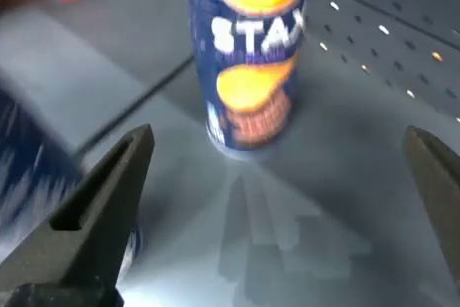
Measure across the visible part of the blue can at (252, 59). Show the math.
Real size ≈ 5.4 cm
Edge pixels: (196, 59), (295, 59)
Size in pixels = 295 - 196 = 99 px
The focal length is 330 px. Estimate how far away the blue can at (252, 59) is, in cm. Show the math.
Depth = focal length · real size / size in pixels = 330 · 5.4 / 99 = 18.0 cm
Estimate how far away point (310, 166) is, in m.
0.254
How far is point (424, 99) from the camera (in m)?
0.294
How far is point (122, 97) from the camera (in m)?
0.284
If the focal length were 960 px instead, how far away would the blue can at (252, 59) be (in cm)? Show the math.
Depth = focal length · real size / size in pixels = 960 · 5.4 / 99 = 52.4 cm
